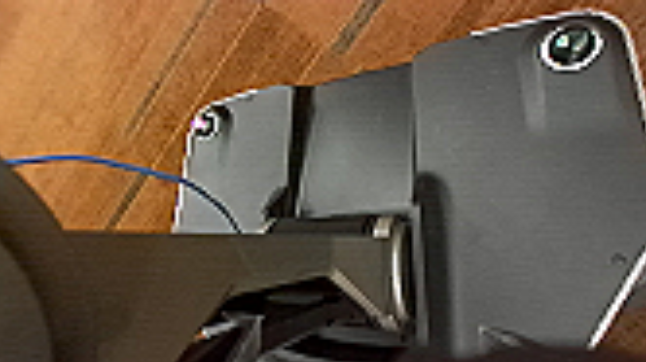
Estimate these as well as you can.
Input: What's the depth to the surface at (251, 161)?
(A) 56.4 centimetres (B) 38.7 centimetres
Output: (A) 56.4 centimetres
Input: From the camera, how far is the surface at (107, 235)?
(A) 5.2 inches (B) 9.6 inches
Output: (A) 5.2 inches
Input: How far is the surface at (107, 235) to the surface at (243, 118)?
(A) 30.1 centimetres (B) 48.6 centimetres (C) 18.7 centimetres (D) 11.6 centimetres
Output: (B) 48.6 centimetres
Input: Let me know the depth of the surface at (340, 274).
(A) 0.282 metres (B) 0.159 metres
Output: (A) 0.282 metres
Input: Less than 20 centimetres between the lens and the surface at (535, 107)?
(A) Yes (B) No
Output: (B) No
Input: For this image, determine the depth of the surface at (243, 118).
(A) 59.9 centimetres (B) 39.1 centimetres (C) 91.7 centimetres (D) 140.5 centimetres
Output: (A) 59.9 centimetres
